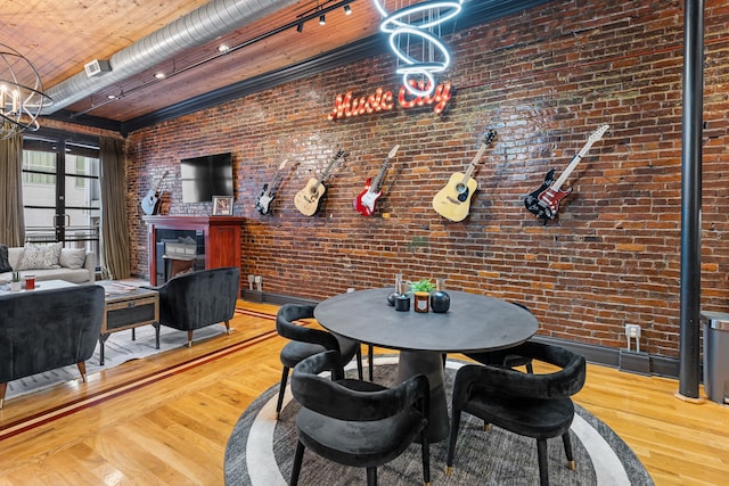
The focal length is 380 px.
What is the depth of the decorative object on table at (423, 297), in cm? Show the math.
Edges: (422, 279), (422, 312)
Physical size: about 18.7 cm
Size in the image = 312 - 279 = 33 px
Depth = focal length * physical size / size in the image = 380 * 18.7 / 33 = 215.3 cm
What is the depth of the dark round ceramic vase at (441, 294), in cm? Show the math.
Edges: (440, 278), (440, 313)
Physical size: about 19.6 cm
Size in the image = 313 - 278 = 35 px
Depth = focal length * physical size / size in the image = 380 * 19.6 / 35 = 212.8 cm
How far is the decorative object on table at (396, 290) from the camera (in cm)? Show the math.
Edges: (401, 273), (390, 306)
Physical size: about 20.7 cm
Size in the image = sqrt((401 - 390)^2 + (306 - 273)^2) = 35 px
Depth = focal length * physical size / size in the image = 380 * 20.7 / 35 = 224.7 cm
